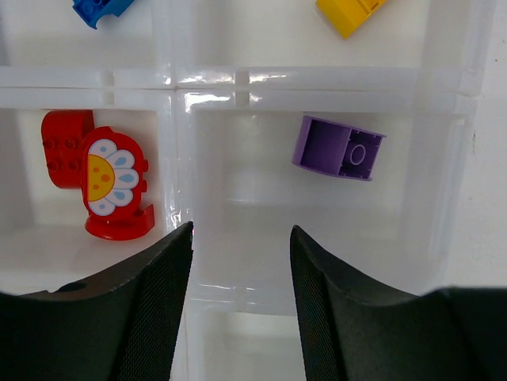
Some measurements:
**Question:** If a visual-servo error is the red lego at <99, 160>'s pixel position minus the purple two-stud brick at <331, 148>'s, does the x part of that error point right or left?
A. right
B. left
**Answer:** B

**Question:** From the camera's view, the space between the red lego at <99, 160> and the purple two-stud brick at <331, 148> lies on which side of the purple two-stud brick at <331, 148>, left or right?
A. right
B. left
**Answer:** B

